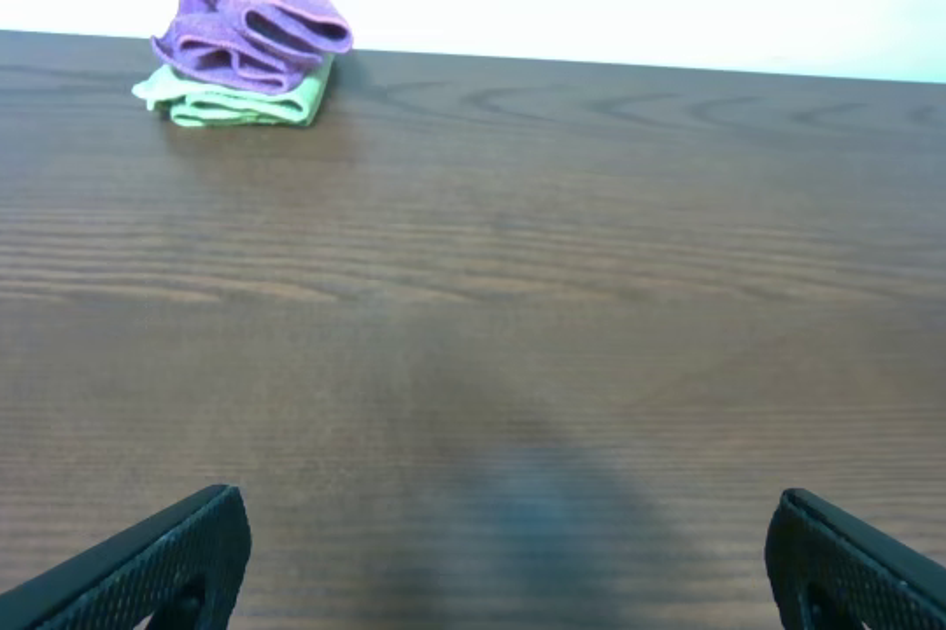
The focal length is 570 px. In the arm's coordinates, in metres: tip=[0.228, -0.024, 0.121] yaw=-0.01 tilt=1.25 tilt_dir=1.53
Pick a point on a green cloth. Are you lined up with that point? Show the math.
Green cloth: pixel (202, 104)
Where the gripper would land if lowered vertically: below the image
Error right in the image ≈ -0.212 m
Error up in the image ≈ 0.360 m
Image right, in the arm's axes = (cos(yaw), sin(yaw)) = (cos(-0.01), sin(-0.01)) = (1.000, -0.010)
Image up, in the arm's axes = (-sin(yaw), cos(yaw)) = (0.010, 1.000)
Move = error right · image right + error up · image up = -0.212 · (1.000, -0.010) + 0.360 · (0.010, 1.000) = (-0.208, 0.362) m
New position = tip + move = (0.228, -0.024) + (-0.208, 0.362) = (0.020, 0.338) m
Distance to move = √((-0.208)² + 0.362²) = 0.418 m
Lined up (within 0.02 m)? 0.418 ≥ 0.02, so no
